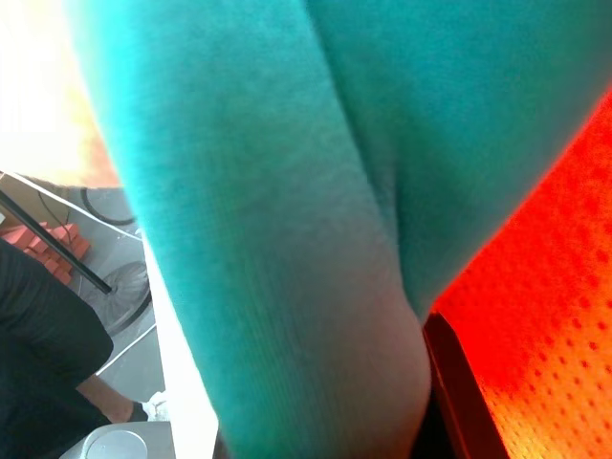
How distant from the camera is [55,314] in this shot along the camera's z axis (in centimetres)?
72.2

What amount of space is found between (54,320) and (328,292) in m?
0.829

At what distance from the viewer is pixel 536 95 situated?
0.059 meters

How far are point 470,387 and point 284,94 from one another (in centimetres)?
5.5

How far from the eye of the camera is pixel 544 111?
60mm

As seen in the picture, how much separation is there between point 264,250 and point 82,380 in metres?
0.882

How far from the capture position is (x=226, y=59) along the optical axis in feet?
0.163

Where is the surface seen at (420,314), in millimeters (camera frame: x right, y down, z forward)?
(21, 15, 65)

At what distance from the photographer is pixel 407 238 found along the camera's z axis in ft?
0.203

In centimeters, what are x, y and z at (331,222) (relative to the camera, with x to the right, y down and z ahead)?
(0.4, -0.1, 5.3)

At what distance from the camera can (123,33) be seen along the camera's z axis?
4.7cm

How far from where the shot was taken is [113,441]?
0.350 meters

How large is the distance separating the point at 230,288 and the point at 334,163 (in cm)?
2.3

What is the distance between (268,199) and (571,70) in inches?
2.04

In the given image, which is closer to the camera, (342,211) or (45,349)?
(342,211)

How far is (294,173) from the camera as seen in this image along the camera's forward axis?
52 mm

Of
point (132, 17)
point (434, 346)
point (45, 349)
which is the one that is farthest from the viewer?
point (45, 349)

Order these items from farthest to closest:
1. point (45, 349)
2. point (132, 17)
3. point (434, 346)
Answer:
point (45, 349)
point (434, 346)
point (132, 17)

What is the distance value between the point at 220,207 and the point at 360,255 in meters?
0.021

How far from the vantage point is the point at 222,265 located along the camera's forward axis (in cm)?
5.0

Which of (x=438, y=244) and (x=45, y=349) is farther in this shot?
(x=45, y=349)

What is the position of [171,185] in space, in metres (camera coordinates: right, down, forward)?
(-0.017, -0.006, 0.049)
